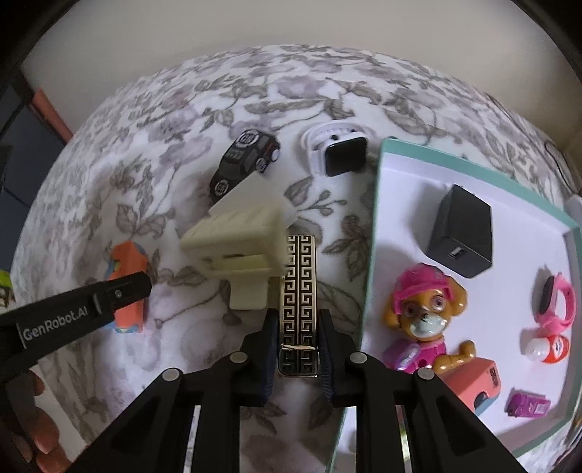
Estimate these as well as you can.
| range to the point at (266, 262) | 10.7 cm |
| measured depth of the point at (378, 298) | 12.8 cm |
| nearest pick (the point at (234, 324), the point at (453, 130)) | the point at (234, 324) |
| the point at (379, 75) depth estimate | 21.5 cm |
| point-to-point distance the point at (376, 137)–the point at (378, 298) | 14.2 cm |
